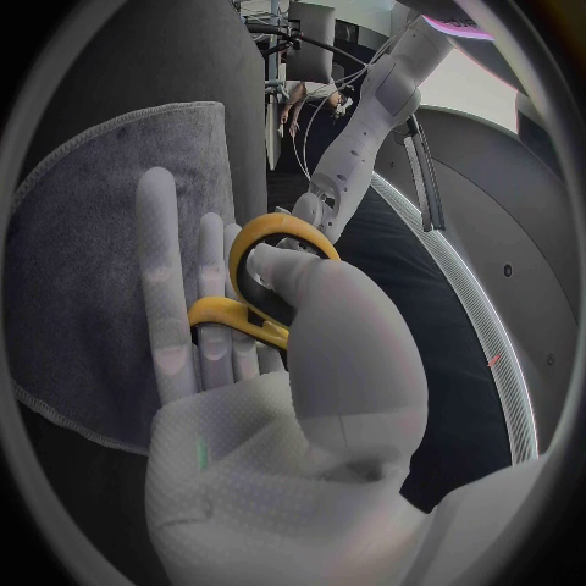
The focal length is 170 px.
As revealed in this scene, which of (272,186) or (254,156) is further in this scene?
(272,186)

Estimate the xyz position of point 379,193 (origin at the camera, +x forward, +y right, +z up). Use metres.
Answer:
(1.957, 1.272, 1.106)

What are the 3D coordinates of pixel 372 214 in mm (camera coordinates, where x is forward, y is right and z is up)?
(1627, 945, 694)

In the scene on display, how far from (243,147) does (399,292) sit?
47.93 inches

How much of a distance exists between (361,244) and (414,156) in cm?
86.3

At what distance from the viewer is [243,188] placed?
0.34 metres

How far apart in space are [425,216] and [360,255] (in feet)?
2.38

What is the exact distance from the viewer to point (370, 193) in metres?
1.95

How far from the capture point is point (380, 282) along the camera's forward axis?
109.6cm

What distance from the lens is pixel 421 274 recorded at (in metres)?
1.14

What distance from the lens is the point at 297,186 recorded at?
1984mm

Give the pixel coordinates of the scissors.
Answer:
(272,244)

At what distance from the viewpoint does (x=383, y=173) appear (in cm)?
185.7

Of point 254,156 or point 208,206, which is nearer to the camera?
point 208,206

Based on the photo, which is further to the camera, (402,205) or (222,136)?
(402,205)

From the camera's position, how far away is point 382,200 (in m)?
1.84

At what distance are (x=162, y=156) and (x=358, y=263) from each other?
4.212 feet

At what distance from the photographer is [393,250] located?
1296 mm
